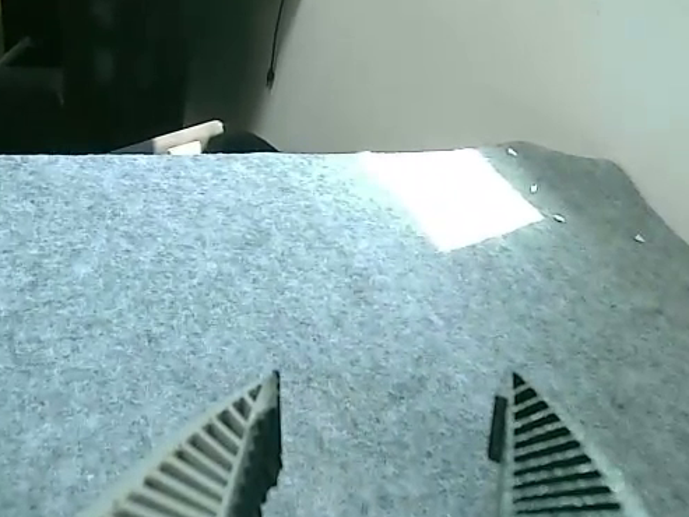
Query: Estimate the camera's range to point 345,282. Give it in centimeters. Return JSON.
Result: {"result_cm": 34.7}
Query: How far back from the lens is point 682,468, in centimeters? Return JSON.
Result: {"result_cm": 30.0}
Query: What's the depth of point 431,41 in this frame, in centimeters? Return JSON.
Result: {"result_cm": 76.8}
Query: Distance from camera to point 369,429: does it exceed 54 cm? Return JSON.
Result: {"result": false}
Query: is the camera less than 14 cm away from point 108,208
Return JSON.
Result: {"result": false}
